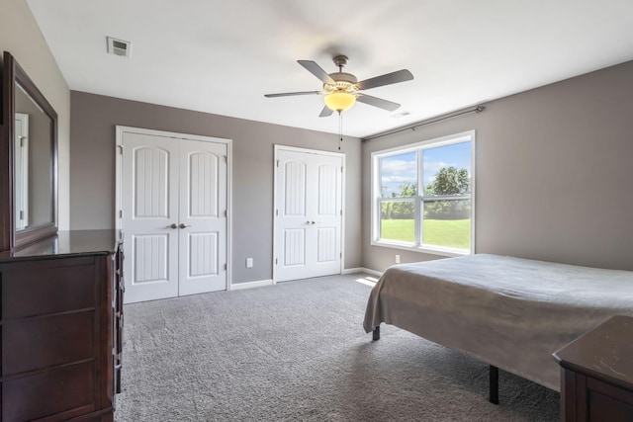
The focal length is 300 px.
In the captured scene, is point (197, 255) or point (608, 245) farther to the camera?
point (197, 255)

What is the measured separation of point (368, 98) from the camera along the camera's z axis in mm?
2625

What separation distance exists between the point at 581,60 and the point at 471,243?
2084 millimetres

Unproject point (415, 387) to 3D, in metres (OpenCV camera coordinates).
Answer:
(0.65, 1.16, 2.00)

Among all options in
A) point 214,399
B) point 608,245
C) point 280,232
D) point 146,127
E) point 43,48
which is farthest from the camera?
point 280,232

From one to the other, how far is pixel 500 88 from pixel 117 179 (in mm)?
4349

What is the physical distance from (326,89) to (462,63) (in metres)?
1.22

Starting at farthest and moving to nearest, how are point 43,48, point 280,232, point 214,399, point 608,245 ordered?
point 280,232
point 608,245
point 43,48
point 214,399

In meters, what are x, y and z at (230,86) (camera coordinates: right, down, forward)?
(-0.90, -1.31, 3.19)

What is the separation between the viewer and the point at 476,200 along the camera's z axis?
371 cm

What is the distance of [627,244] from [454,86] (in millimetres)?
2059

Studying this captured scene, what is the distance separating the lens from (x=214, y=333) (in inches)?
111

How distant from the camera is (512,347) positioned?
1746 millimetres

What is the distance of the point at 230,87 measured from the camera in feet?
10.6

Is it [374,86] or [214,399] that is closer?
[214,399]

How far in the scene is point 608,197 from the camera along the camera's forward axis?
2.68 meters

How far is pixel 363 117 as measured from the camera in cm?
414

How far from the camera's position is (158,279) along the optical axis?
377 cm

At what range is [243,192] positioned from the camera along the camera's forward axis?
4.34 metres

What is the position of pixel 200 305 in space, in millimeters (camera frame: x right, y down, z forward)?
(-1361, 1112, 3562)

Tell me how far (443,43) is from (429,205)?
2442 mm

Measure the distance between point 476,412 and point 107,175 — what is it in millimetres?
4072

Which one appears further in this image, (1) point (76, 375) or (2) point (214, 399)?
(2) point (214, 399)
